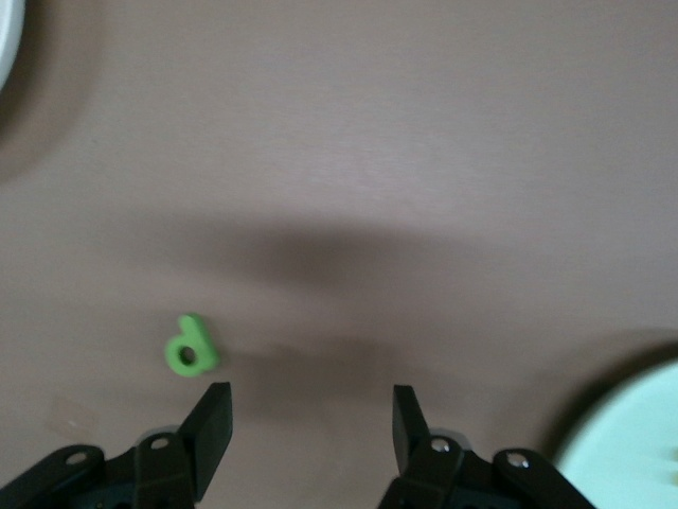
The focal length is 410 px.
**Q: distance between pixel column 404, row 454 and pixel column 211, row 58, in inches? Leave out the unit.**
8.0

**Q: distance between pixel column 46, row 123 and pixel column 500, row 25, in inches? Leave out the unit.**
9.6

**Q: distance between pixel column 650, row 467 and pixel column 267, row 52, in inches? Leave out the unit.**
11.9

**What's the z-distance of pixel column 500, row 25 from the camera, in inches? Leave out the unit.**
8.1

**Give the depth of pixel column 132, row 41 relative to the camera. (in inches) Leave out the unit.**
8.3

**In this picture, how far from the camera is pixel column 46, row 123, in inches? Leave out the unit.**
8.6

